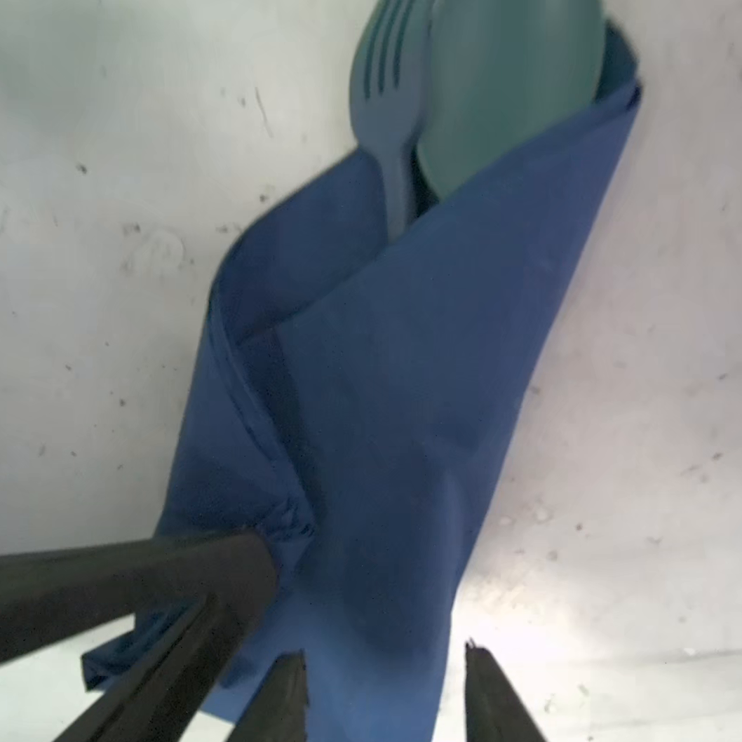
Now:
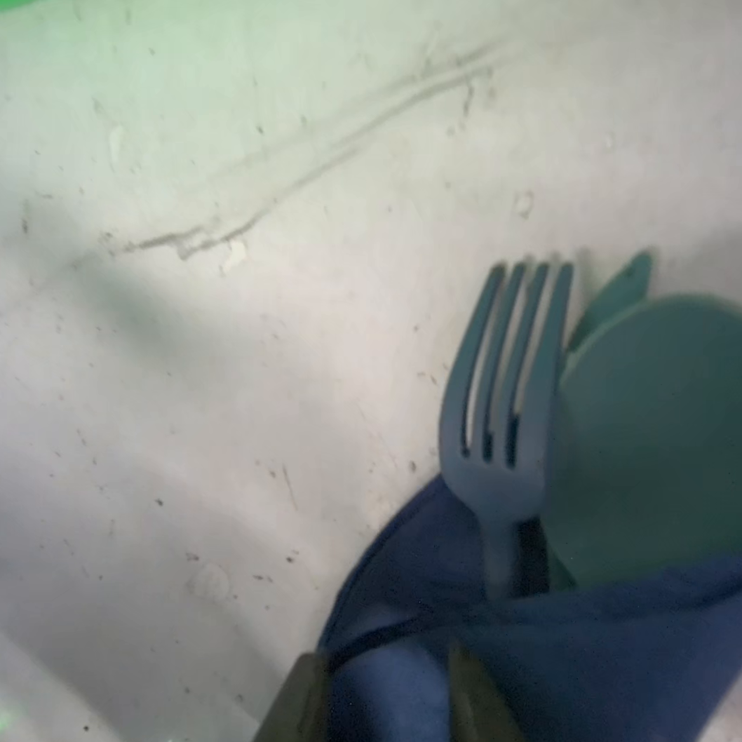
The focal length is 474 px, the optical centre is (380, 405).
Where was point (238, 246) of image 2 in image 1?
out of view
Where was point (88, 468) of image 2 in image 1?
out of view
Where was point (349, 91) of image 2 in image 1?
out of view
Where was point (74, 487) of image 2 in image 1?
out of view
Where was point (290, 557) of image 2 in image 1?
[263, 195]
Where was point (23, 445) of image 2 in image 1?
out of view
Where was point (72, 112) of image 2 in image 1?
out of view
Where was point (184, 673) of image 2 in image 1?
[117, 383]
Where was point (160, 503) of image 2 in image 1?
[83, 170]
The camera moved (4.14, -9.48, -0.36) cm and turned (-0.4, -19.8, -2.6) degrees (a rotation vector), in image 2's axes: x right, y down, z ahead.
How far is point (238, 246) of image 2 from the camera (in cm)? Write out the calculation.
Match in image 1: out of view, so can't triangulate
Depth by eye ~ 12.8 cm
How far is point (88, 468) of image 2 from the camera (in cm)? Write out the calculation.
Match in image 1: out of view, so can't triangulate
Depth by eye ~ 16.8 cm
